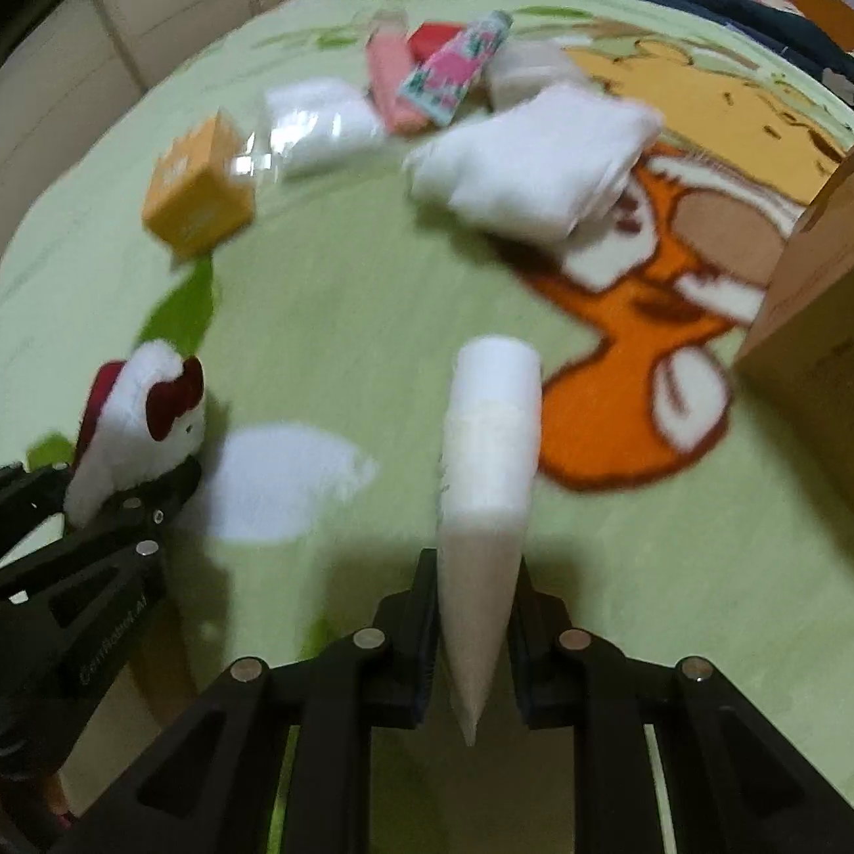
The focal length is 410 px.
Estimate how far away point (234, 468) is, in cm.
13.1
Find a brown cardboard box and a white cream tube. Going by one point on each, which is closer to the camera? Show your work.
Brown cardboard box: at (194, 205), depth ~ 13.1 cm
White cream tube: at (490, 452), depth ~ 10.4 cm
Depths: 10.4 < 13.1
Closer: white cream tube
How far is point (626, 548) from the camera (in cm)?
11.9
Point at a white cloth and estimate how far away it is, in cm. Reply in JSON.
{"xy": [548, 164], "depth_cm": 12.2}
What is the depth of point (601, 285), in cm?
14.6
